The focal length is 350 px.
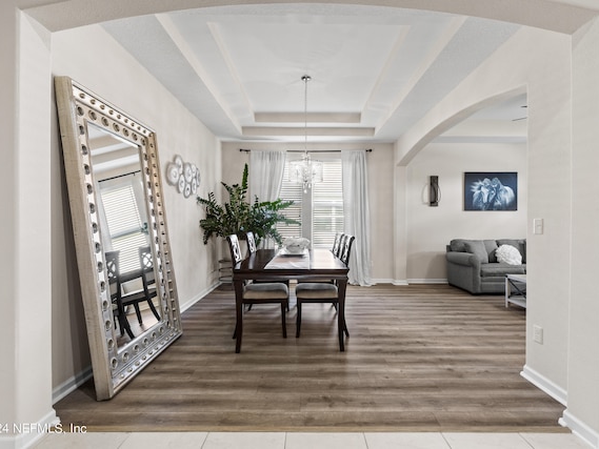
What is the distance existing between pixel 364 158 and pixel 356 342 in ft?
12.8

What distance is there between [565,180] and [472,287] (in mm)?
3562

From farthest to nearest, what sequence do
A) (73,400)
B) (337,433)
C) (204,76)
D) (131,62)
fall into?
(204,76)
(131,62)
(73,400)
(337,433)

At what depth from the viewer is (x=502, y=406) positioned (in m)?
2.19

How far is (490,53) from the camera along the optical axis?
9.94 feet

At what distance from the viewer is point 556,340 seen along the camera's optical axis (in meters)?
2.29

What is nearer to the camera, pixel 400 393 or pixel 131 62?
pixel 400 393

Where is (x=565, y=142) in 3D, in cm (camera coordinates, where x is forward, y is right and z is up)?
(222, 171, 53)

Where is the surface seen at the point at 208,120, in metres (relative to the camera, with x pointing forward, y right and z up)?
(5.12, -1.31, 1.51)

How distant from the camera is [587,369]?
1837mm

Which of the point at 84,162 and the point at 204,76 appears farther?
the point at 204,76

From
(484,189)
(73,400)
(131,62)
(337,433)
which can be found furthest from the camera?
(484,189)

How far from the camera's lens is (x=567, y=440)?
186cm

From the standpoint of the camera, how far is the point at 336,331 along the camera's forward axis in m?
3.67

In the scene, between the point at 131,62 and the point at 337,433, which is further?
the point at 131,62

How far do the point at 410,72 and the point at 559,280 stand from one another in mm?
2509

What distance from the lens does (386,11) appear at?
256 cm

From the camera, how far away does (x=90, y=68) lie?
2.60 meters

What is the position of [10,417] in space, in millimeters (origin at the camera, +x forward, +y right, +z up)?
(1778, -1436, -962)

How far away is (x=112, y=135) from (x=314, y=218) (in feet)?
13.9

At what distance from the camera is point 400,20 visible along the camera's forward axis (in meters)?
2.70

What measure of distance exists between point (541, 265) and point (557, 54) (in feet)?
4.68

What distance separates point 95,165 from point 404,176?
16.6 feet
